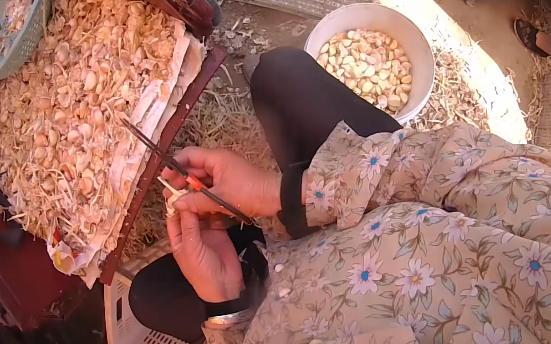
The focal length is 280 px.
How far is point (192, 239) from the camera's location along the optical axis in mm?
296

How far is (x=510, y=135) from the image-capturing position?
73.2 centimetres

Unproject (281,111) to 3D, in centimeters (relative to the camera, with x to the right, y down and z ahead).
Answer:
(0.7, -8.1, 37.0)

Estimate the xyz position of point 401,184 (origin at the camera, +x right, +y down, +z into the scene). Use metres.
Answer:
(0.117, 0.013, 0.243)

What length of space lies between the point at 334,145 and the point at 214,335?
265 millimetres

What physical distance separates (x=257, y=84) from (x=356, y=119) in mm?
148

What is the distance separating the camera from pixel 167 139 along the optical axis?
1.365ft

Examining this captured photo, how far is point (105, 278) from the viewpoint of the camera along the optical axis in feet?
1.508

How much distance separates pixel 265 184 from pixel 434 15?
0.857 metres

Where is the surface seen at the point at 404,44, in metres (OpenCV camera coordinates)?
(0.290, -0.294, 0.546)

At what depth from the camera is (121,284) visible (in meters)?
0.568

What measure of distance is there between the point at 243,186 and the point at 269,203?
0.032 meters

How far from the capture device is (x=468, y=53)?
0.683 m

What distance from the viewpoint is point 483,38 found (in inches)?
27.28

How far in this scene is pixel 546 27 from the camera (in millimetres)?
642

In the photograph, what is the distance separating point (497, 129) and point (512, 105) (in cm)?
13.1

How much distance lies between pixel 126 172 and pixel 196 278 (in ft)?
0.717

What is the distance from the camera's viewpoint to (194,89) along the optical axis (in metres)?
0.396
